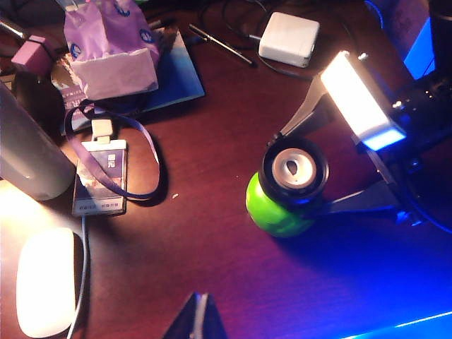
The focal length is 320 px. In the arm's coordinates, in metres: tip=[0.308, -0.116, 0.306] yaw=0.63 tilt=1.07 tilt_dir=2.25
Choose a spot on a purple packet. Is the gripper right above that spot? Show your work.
Purple packet: at (109, 46)
Spot straight below the gripper: below the image
Offset right in the image ≈ -0.158 m
Offset up in the image ≈ 0.316 m
Image right, in the arm's axes = (cos(yaw), sin(yaw)) = (cos(0.63), sin(0.63)) = (0.808, 0.589)
Image up, in the arm's axes = (-sin(yaw), cos(yaw)) = (-0.589, 0.808)
Move = offset right · image right + offset up · image up = -0.158 · (0.808, 0.589) + 0.316 · (-0.589, 0.808) = (-0.314, 0.162) m
New position = tip + move = (0.308, -0.116) + (-0.314, 0.162) = (-0.006, 0.046) m
Length of the move = √((-0.314)² + 0.162²) = 0.353 m
Lined up (within 0.02 m)? 0.353 ≥ 0.02, so no
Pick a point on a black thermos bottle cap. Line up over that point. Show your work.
Black thermos bottle cap: at (295, 169)
Spot straight below the gripper: below the image
Offset right in the image ≈ 0.054 m
Offset up in the image ≈ 0.142 m
Image right, in the arm's axes = (cos(yaw), sin(yaw)) = (cos(0.63), sin(0.63)) = (0.808, 0.589)
Image up, in the arm's axes = (-sin(yaw), cos(yaw)) = (-0.589, 0.808)
Move = offset right · image right + offset up · image up = 0.054 · (0.808, 0.589) + 0.142 · (-0.589, 0.808) = (-0.040, 0.147) m
New position = tip + move = (0.308, -0.116) + (-0.040, 0.147) = (0.268, 0.031) m
Length of the move = √((-0.040)² + 0.147²) = 0.152 m
Lined up before moving (within 0.02 m)? 0.152 ≥ 0.02, so no
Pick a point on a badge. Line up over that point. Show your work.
Badge: at (99, 183)
Spot straight below the gripper: below the image
Offset right in the image ≈ -0.180 m
Offset up in the image ≈ 0.181 m
Image right, in the arm's axes = (cos(yaw), sin(yaw)) = (cos(0.63), sin(0.63)) = (0.808, 0.589)
Image up, in the arm's axes = (-sin(yaw), cos(yaw)) = (-0.589, 0.808)
Move = offset right · image right + offset up · image up = -0.180 · (0.808, 0.589) + 0.181 · (-0.589, 0.808) = (-0.252, 0.040) m
New position = tip + move = (0.308, -0.116) + (-0.252, 0.040) = (0.056, -0.076) m
Length of the move = √((-0.252)² + 0.040²) = 0.255 m
Lined up before moving (within 0.02 m)? 0.255 ≥ 0.02, so no
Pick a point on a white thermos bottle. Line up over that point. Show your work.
White thermos bottle: at (25, 148)
Spot straight below the gripper: below the image
Offset right in the image ≈ -0.216 m
Offset up in the image ≈ 0.170 m
Image right, in the arm's axes = (cos(yaw), sin(yaw)) = (cos(0.63), sin(0.63)) = (0.808, 0.589)
Image up, in the arm's axes = (-sin(yaw), cos(yaw)) = (-0.589, 0.808)
Move = offset right · image right + offset up · image up = -0.216 · (0.808, 0.589) + 0.170 · (-0.589, 0.808) = (-0.275, 0.010) m
New position = tip + move = (0.308, -0.116) + (-0.275, 0.010) = (0.033, -0.106) m
Length of the move = √((-0.275)² + 0.010²) = 0.275 m
Lined up before moving (within 0.02 m)? 0.275 ≥ 0.02, so no
